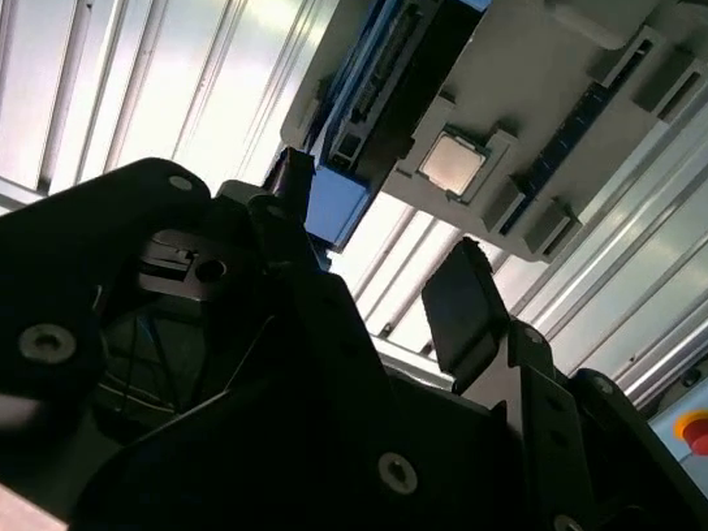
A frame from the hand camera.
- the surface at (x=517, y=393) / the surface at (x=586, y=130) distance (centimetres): 25.1
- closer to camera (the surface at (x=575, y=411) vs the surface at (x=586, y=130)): surface at (x=575, y=411)
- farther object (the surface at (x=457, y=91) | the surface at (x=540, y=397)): surface at (x=457, y=91)
